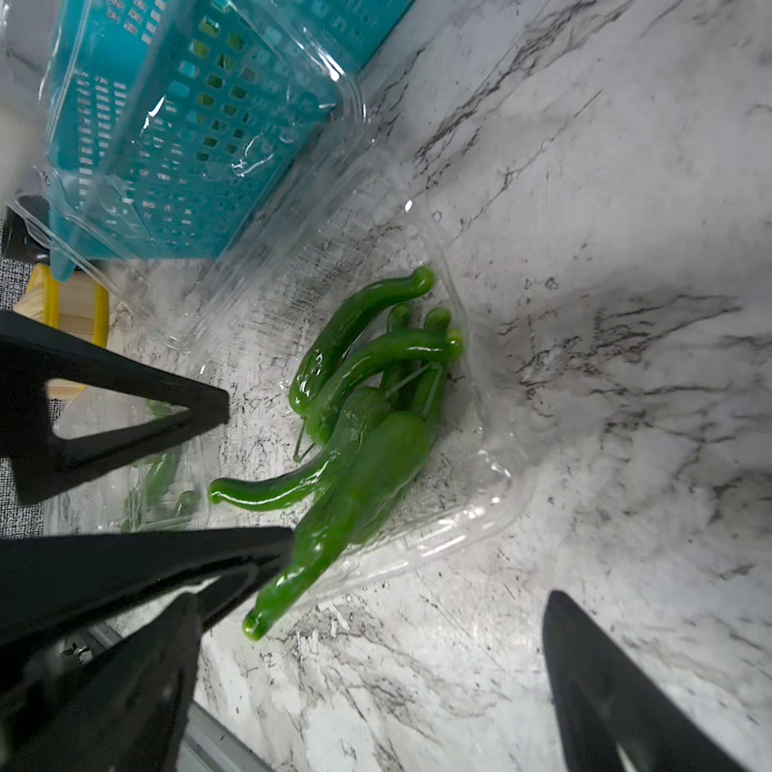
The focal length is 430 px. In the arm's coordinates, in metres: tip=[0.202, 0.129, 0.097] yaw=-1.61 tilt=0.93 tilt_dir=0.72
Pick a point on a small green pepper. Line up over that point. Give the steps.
Small green pepper: at (385, 293)
Spot straight below the gripper: (537, 552)
Error right in the image ~ -0.055 m
Error up in the image ~ 0.100 m
Image right, in the arm's axes = (cos(yaw), sin(yaw)) = (cos(-1.61), sin(-1.61)) = (-0.039, -0.999)
Image up, in the arm's axes = (-sin(yaw), cos(yaw)) = (0.999, -0.039)
Move = error right * image right + error up * image up = -0.055 * (-0.039, -0.999) + 0.100 * (0.999, -0.039) = (0.102, 0.051) m
New position = tip + move = (0.202, 0.129) + (0.102, 0.051) = (0.304, 0.180) m
Length of the move = sqrt(0.102**2 + 0.051**2) = 0.114 m
Lined up already (within 0.02 m)? 0.114 >= 0.02, so no
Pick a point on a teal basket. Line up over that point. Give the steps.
Teal basket: at (192, 105)
Spot straight below the gripper: (537, 552)
Error right in the image ~ -0.130 m
Error up in the image ~ 0.194 m
Image right, in the arm's axes = (cos(yaw), sin(yaw)) = (cos(-1.61), sin(-1.61)) = (-0.039, -0.999)
Image up, in the arm's axes = (-sin(yaw), cos(yaw)) = (0.999, -0.039)
Move = error right * image right + error up * image up = -0.130 * (-0.039, -0.999) + 0.194 * (0.999, -0.039) = (0.199, 0.122) m
New position = tip + move = (0.202, 0.129) + (0.199, 0.122) = (0.401, 0.251) m
Length of the move = sqrt(0.199**2 + 0.122**2) = 0.233 m
Lined up already (within 0.02 m)? 0.233 >= 0.02, so no
